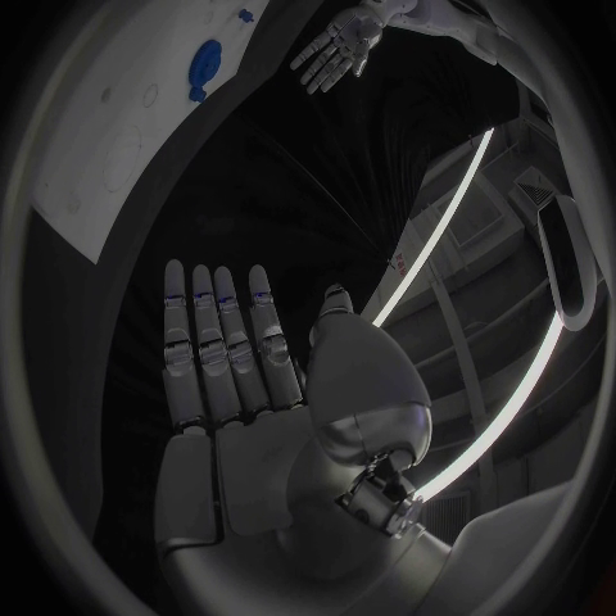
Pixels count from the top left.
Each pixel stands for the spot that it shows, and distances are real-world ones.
(1) How long would a straight line from point (451,311) to point (458,279) be? Answer in a sentence.
Solution: The real-world distance between point (451,311) and point (458,279) is approximately 0.56 meters.
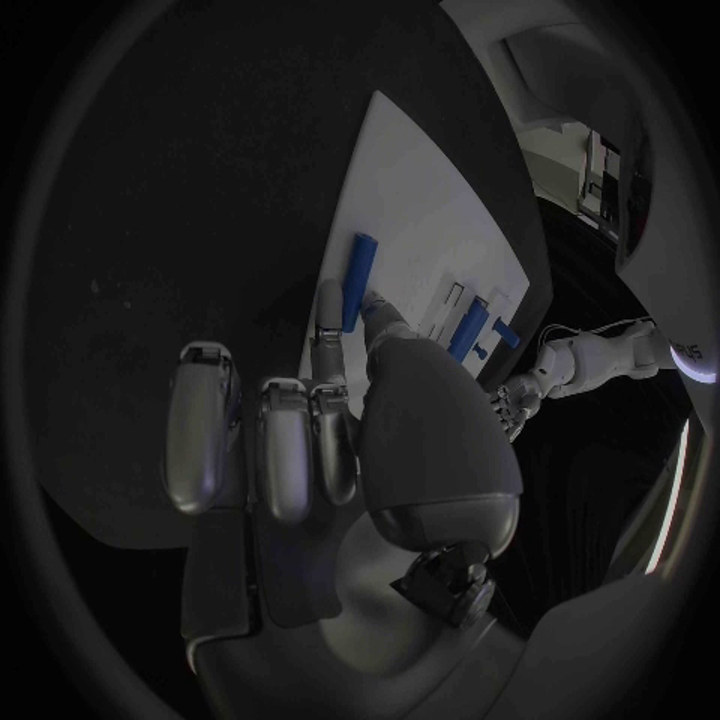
(2) How long would a straight line from point (194,221) to point (495,360) be? Answer in a sentence.
Solution: The real-world distance between point (194,221) and point (495,360) is approximately 0.53 meters.
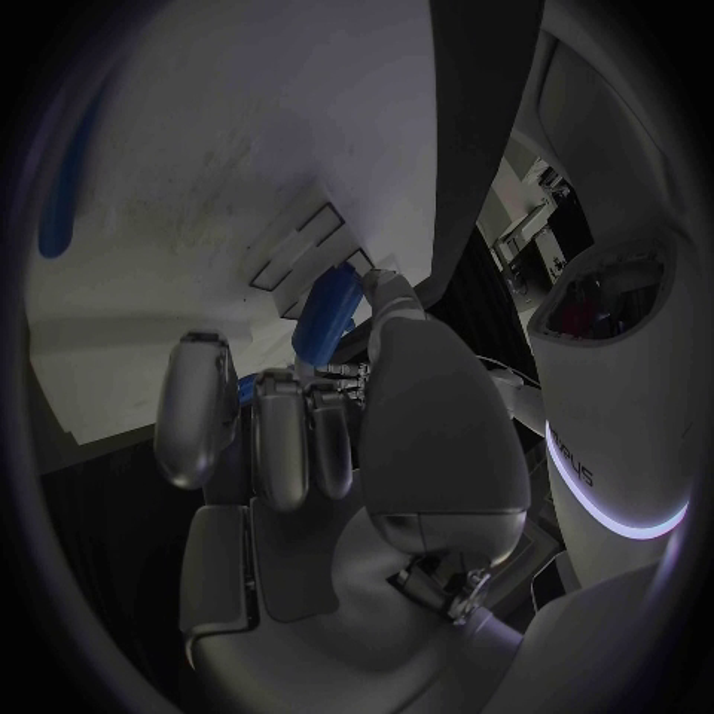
(3) How long would a straight line from point (211,322) to point (365,240) be? Answer in a sentence.
Solution: The real-world distance between point (211,322) and point (365,240) is approximately 0.12 meters.
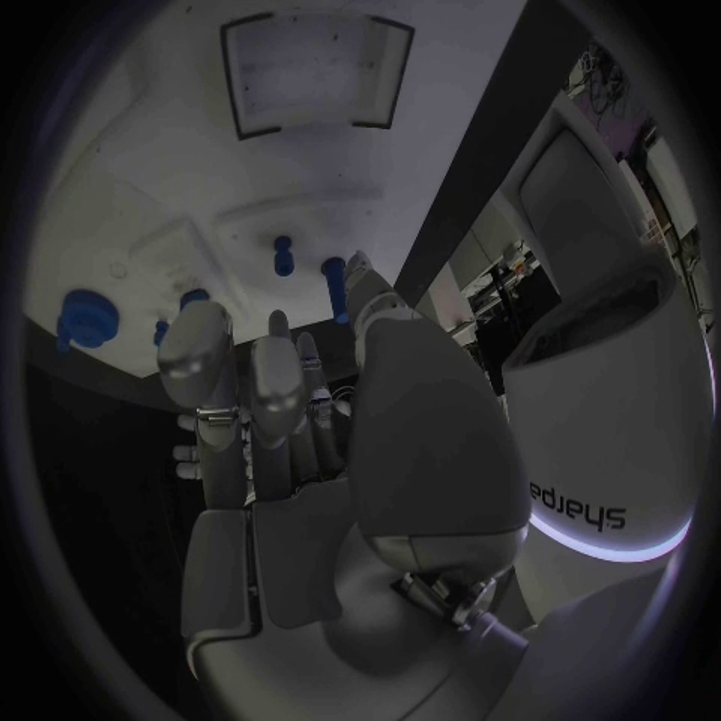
(4) How long would a straight line from point (526,412) to point (373,155) be? Answer in a sentence.
Solution: The real-world distance between point (526,412) and point (373,155) is approximately 0.22 meters.
